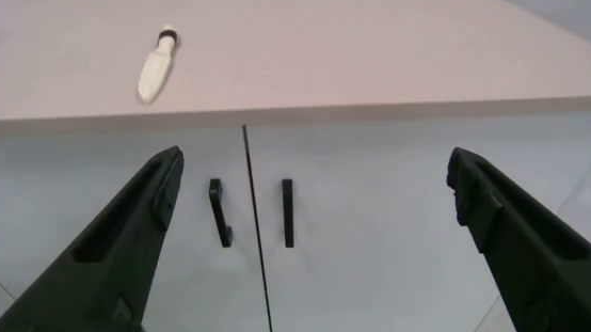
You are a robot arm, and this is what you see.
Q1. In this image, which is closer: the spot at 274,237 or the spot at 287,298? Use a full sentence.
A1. When the spot at 274,237 and the spot at 287,298 are compared by distance to the camera, the closer is the spot at 274,237.

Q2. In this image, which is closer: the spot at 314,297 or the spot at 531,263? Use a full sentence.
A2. When the spot at 314,297 and the spot at 531,263 are compared by distance to the camera, the closer is the spot at 531,263.

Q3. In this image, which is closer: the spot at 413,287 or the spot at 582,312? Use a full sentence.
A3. When the spot at 413,287 and the spot at 582,312 are compared by distance to the camera, the closer is the spot at 582,312.

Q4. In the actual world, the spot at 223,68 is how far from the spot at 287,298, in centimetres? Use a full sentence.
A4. The vector from the spot at 223,68 to the spot at 287,298 has a length of 31.2 centimetres.

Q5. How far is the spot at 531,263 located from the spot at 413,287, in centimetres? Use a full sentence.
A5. Going straight from the spot at 531,263 to the spot at 413,287 covers 43.3 centimetres.

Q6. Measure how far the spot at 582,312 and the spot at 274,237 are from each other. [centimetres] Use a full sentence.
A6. The distance separating the spot at 582,312 and the spot at 274,237 is roughly 35.3 centimetres.

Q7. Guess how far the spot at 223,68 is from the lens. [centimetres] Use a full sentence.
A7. Looking through the camera, the spot at 223,68 is about 35.3 centimetres away.

